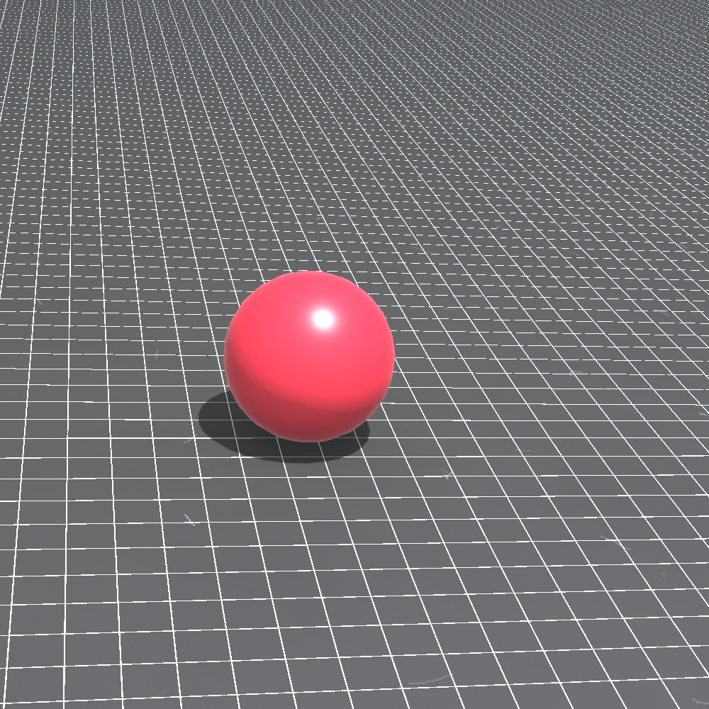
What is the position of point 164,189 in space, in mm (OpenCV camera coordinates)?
(-97, -84, 713)

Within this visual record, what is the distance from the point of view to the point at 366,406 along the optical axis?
44.6 centimetres

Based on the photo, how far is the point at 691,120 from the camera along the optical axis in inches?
38.57

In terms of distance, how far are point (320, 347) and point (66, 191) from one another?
30.5 cm

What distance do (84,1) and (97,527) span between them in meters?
0.88

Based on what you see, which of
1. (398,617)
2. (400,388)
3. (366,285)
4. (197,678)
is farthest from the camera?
(366,285)

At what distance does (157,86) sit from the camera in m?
0.93

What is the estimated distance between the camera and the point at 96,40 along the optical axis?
1049mm

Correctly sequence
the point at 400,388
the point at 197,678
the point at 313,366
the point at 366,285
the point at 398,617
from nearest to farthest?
the point at 197,678
the point at 398,617
the point at 313,366
the point at 400,388
the point at 366,285

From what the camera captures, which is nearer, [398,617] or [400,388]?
[398,617]

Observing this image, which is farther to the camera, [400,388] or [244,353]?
[400,388]

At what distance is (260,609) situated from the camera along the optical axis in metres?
0.37

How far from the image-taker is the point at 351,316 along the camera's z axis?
43.8 cm

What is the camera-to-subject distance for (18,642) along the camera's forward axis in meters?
0.35

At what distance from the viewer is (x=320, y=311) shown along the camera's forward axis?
435mm

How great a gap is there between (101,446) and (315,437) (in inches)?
2.71

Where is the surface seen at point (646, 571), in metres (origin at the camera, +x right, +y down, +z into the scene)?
(0.085, 0.064, 0.407)

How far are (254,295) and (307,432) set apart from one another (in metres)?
0.05

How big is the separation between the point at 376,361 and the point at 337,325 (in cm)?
1.8

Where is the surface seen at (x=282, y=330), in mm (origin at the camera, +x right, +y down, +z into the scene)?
(-22, -8, 434)

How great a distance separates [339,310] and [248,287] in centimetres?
16.2

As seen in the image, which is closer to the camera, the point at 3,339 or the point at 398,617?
the point at 398,617

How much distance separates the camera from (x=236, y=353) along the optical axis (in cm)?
44.3
